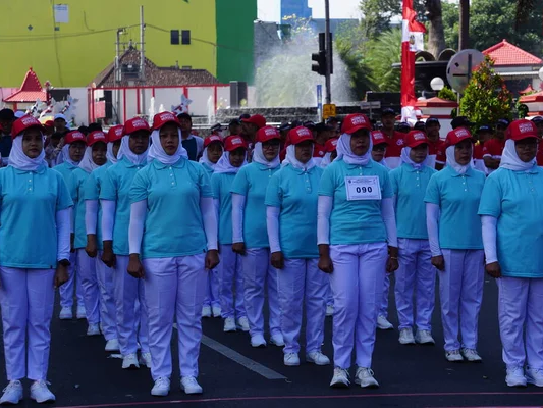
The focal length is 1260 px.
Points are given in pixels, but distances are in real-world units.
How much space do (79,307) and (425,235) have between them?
3.92 meters

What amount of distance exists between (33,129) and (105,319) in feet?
9.06

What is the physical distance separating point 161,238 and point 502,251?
8.39 ft

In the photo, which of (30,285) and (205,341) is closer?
(30,285)

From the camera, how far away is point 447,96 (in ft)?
135

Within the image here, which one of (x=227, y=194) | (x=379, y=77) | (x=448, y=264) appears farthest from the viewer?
(x=379, y=77)

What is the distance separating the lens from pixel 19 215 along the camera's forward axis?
888cm

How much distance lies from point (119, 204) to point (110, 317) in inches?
52.6

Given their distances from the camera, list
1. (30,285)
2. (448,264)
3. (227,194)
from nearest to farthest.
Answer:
(30,285)
(448,264)
(227,194)

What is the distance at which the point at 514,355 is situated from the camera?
31.1 ft

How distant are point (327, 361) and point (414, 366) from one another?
2.34 ft

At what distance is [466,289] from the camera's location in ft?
35.3

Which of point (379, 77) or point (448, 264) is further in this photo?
point (379, 77)

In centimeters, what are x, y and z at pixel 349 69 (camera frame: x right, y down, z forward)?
(482, -823, 7750)

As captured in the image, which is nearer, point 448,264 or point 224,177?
point 448,264

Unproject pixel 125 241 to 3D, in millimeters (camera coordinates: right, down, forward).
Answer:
(-1174, 300, 10165)

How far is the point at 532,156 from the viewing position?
9.48 metres

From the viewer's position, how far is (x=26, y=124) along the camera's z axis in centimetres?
888

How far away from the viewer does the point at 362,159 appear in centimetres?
950

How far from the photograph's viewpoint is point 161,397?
9.06 meters

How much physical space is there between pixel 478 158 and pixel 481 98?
17528mm

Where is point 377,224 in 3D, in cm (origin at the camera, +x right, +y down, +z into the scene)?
(80, 16, 948)

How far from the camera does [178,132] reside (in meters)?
9.27
